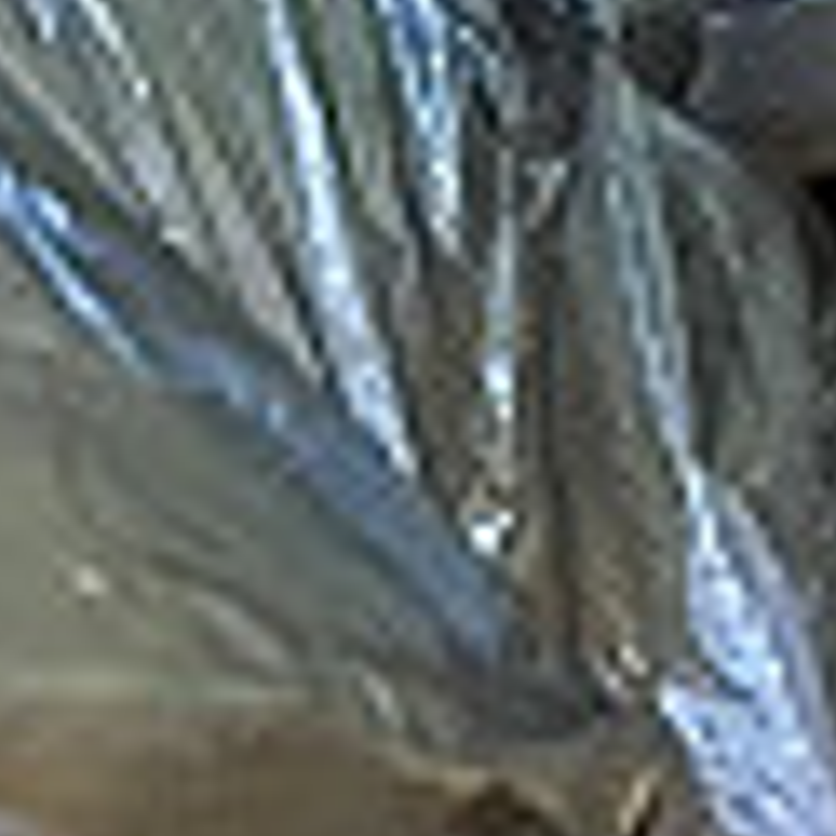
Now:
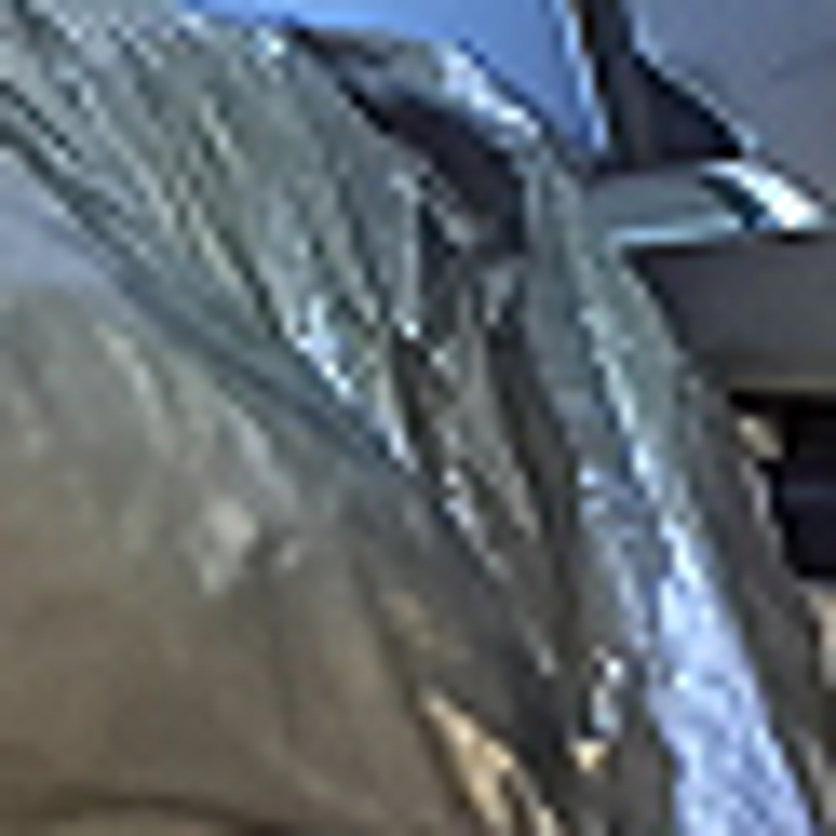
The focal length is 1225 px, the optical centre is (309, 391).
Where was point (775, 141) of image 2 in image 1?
out of view
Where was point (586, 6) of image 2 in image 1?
out of view
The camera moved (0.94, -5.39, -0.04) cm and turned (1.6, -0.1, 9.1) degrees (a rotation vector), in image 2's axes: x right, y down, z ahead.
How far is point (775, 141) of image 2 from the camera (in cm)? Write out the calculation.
In image 1: out of view, so can't triangulate
Depth ≈ 52.7 cm
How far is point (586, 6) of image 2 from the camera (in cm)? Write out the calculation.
In image 1: out of view, so can't triangulate
Depth ≈ 52.7 cm
